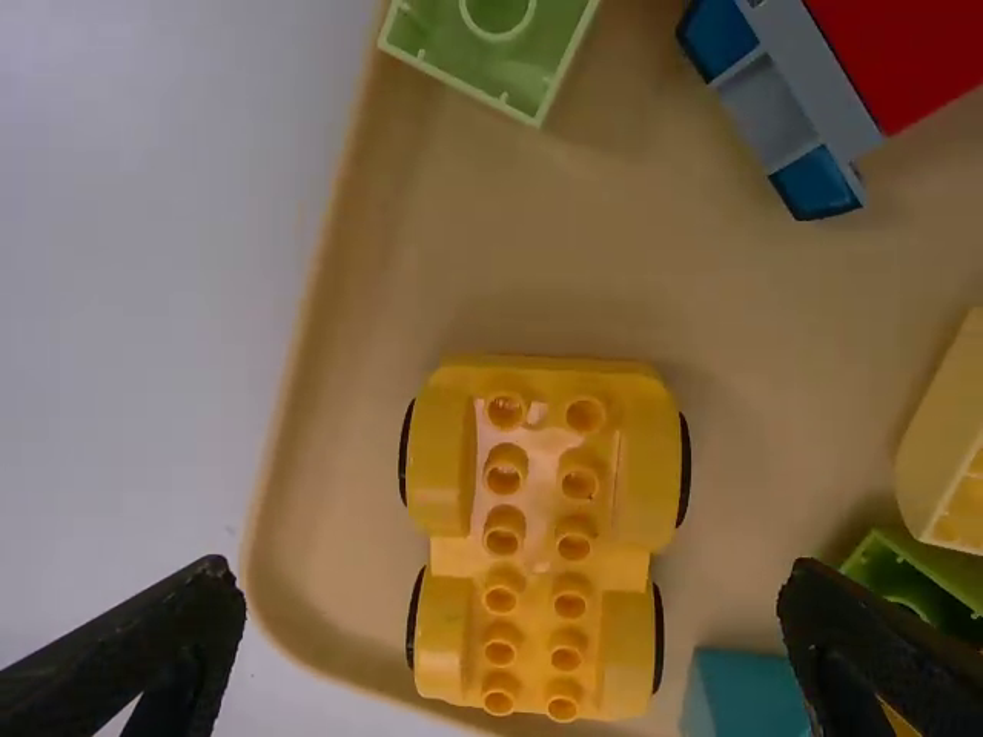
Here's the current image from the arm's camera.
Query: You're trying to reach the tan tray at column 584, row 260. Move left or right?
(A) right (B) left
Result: (A) right
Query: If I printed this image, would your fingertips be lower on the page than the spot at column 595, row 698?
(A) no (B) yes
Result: (A) no
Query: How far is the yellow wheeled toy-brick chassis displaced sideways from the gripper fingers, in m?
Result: Right by 0.007 meters.
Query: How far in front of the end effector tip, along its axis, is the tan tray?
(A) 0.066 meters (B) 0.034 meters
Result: (A) 0.066 meters
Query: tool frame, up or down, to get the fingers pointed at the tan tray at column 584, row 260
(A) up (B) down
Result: (A) up
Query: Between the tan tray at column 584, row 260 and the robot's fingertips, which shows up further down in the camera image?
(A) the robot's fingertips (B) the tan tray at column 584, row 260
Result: (A) the robot's fingertips
